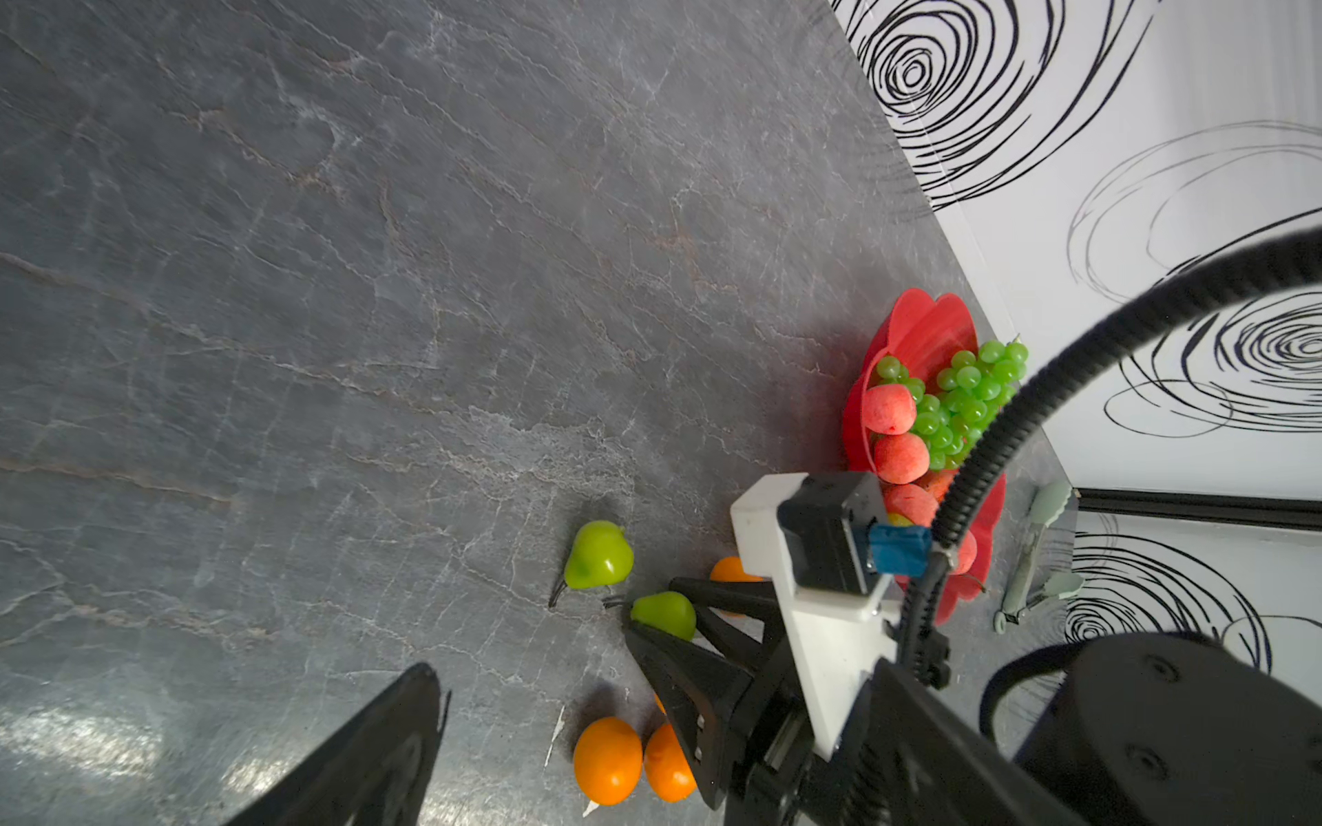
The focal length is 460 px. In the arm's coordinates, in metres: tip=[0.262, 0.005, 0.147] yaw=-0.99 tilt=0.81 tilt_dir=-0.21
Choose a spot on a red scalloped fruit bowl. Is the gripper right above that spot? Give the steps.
Red scalloped fruit bowl: at (929, 328)
Going straight down, the gripper lands at: (469, 557)
Error right in the picture ≈ 0.388 m
Error up in the picture ≈ 0.147 m
Picture right, in the arm's axes = (cos(yaw), sin(yaw)) = (cos(-0.99), sin(-0.99)) = (0.549, -0.836)
Picture up, in the arm's axes = (-sin(yaw), cos(yaw)) = (0.836, 0.549)
Move = error right × picture right + error up × picture up = 0.388 × (0.549, -0.836) + 0.147 × (0.836, 0.549) = (0.336, -0.244) m
Target = tip + move = (0.262, 0.005) + (0.336, -0.244) = (0.598, -0.239) m
Length of the move = √(0.336² + (-0.244)²) = 0.415 m
Lined up (within 0.02 m)? 0.415 ≥ 0.02, so no
